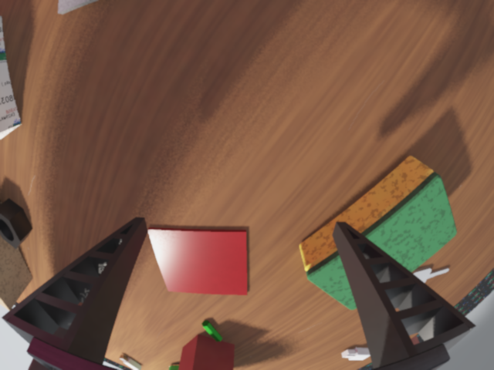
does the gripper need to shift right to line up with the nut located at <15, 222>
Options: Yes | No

No

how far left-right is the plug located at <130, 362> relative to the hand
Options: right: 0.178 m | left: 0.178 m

left: 0.178 m

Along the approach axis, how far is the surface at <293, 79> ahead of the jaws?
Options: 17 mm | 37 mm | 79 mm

37 mm

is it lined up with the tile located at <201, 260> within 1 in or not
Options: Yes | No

No

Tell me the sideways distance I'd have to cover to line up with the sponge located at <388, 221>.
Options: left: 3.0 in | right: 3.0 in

right: 3.0 in

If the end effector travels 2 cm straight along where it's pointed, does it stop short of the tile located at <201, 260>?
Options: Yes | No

Yes

